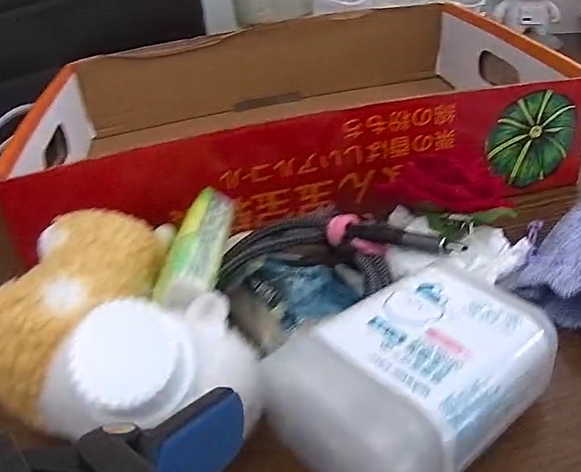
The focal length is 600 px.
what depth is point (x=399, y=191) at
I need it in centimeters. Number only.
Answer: 26.2
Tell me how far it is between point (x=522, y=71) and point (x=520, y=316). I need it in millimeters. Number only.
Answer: 243
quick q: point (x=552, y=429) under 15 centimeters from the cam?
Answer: No
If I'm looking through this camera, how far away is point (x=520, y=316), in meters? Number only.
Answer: 0.184
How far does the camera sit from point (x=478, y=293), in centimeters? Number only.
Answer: 19.7
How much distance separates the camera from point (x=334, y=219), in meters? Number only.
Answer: 0.262
